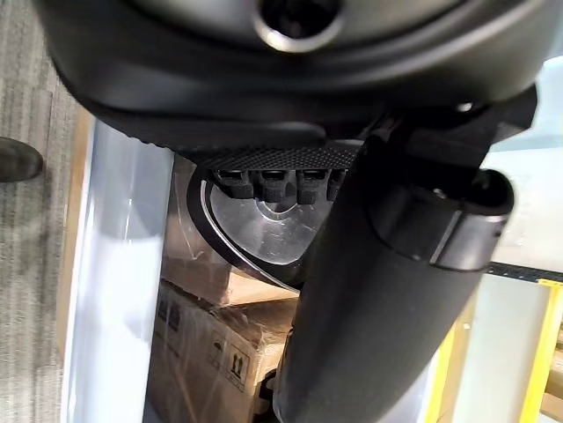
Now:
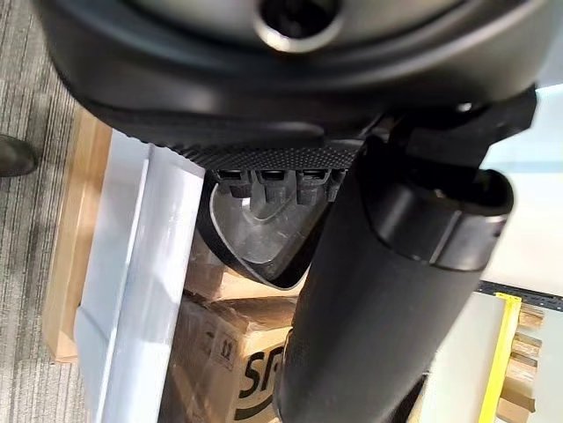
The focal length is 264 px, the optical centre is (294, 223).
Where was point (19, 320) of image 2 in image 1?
[35, 327]
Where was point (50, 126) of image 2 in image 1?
[53, 124]
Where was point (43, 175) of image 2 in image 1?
[49, 176]
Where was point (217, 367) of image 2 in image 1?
[228, 385]
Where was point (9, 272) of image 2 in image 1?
[21, 278]
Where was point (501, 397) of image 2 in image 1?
[546, 391]
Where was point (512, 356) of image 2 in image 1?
[557, 347]
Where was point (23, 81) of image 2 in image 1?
[22, 78]
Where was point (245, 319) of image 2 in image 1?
[259, 328]
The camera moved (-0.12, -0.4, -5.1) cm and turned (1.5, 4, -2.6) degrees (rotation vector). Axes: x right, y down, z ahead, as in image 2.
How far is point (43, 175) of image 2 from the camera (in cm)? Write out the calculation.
In image 1: (49, 176)
Lens distortion: small
Without the rotation = (49, 176) rotated by (-1.5, -4, 2.6) degrees = (16, 168)
Shift in x = 16 - 43 = -27 px
Pixels from centre = 16 - 294 = -278 px
Depth = (focal length * move right - pixels from centre * move ahead) / shift = (264 * (-0.12) - (-278) * (-5.1)) / (-27) = (-31.68 - 1417.8) / (-27) = -1449.48 / (-27) = 53.7 cm
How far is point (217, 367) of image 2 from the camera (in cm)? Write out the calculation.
In image 1: (228, 385)
Lens distortion: small
Without the rotation = (228, 385) rotated by (-1.5, -4, 2.6) degrees = (199, 395)
Shift in y = 395 - 367 = 28 px
Pixels from centre = 395 - 223 = 172 px
Depth = (focal length * move down - pixels from centre * move ahead) / shift = (264 * (-0.4) - 172 * (-5.1)) / 28 = (-105.6 - (-877.2)) / 28 = 771.6 / 28 = 27.6 cm
